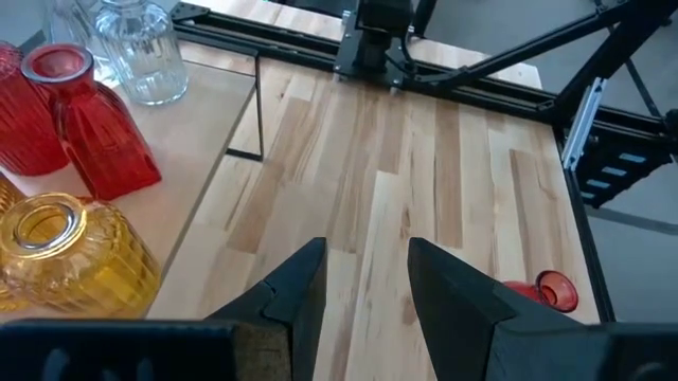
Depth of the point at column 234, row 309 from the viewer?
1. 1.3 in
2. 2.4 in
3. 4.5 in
2. 2.4 in
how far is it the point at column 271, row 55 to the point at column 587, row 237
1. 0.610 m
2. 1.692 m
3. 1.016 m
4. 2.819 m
1. 0.610 m
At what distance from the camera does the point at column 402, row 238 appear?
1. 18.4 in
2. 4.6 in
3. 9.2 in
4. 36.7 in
1. 18.4 in
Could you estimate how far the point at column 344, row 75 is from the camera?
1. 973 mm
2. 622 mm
2. 622 mm
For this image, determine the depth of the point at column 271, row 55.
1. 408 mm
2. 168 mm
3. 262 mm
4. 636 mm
4. 636 mm
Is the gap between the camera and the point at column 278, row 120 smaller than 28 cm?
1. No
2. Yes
1. No
